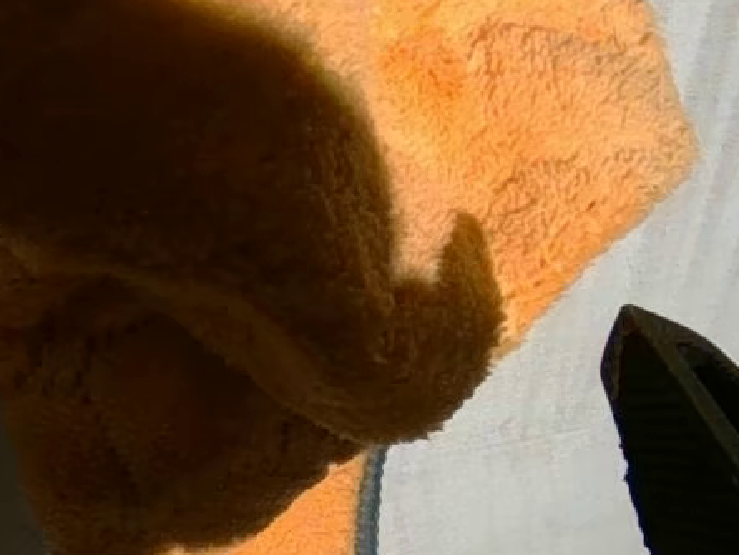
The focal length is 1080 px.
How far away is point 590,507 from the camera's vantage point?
27.4 centimetres

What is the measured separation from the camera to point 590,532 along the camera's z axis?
0.907ft

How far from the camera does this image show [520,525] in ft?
0.874

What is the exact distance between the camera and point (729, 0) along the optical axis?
0.235 m

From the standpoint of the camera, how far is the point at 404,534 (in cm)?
25.1

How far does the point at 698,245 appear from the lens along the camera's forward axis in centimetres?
25.6
